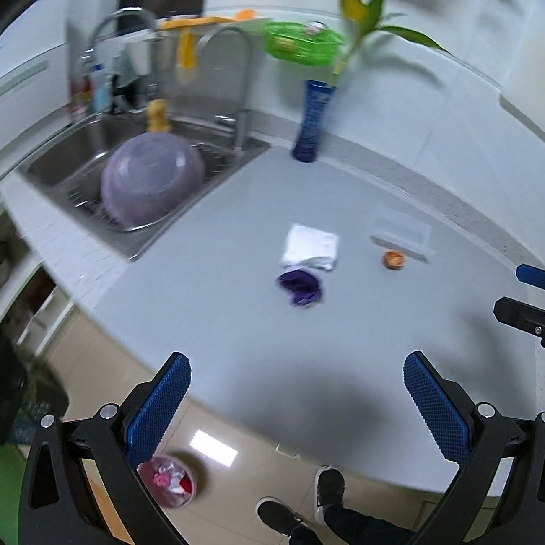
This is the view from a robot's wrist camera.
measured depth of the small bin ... 67 cm.
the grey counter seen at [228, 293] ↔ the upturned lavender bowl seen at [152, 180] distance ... 25 cm.
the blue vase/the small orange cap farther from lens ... The blue vase.
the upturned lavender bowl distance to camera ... 35 cm.
